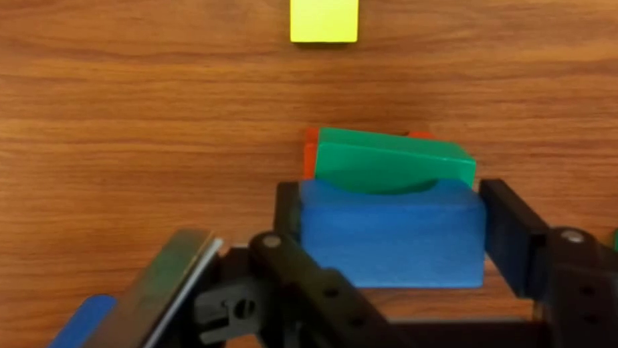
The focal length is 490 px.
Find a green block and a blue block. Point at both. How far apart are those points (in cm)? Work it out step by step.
Green block: pixel (378, 164), depth ≈ 17.8 cm
Blue block: pixel (392, 241), depth ≈ 15.8 cm
Offset in the image plane ≈ 2.4 cm
Depth offset = 17.8 − 15.8 = 2.0 cm
Total distance = √(offset in the image plane² + depth offset²) = √(2.4² + 2.0²) = 3.1 cm
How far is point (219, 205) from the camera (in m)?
0.263
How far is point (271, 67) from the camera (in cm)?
24.0
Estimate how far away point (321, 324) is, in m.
0.085
